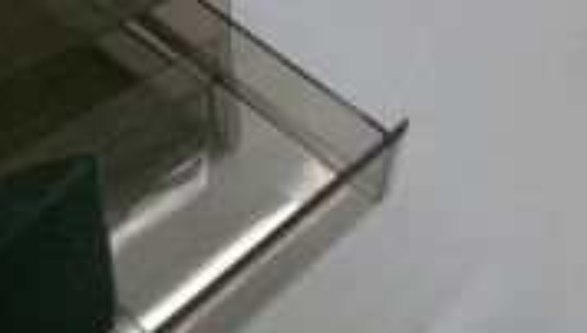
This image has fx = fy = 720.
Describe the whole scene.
A smoky, see-through plastic drawer or tray sticks out from a similar tinted casing on a plain pale surface. Light reflects off its shiny, empty-looking base. A dark green shape, probably part of the gripper, fills the lower left corner.
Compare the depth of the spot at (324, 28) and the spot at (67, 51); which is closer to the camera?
the spot at (67, 51)
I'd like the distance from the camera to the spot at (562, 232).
approximately 9.2 inches
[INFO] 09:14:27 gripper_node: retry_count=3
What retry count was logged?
The logged retry count is 3.
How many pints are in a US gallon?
8 pints
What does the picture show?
It shows a tinted transparent plastic drawer or tray pulled out over a pale surface, with a dark green shape at the lower left.
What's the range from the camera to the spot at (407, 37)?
approximately 11.9 inches
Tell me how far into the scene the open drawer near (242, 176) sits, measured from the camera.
approximately 9.8 inches
